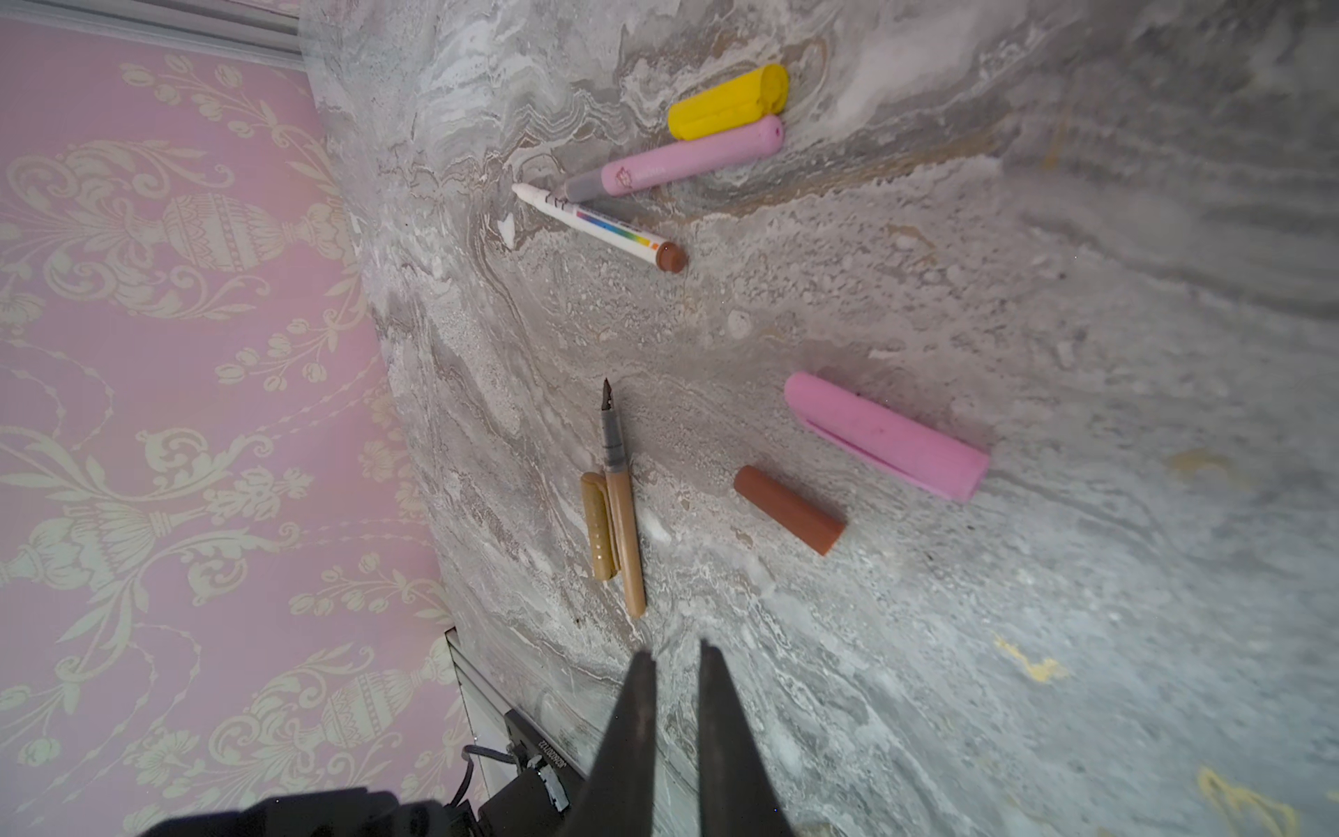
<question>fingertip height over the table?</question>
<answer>8.8cm</answer>
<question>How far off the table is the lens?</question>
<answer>13.8cm</answer>
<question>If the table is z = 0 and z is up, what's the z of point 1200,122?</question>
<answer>0.0cm</answer>
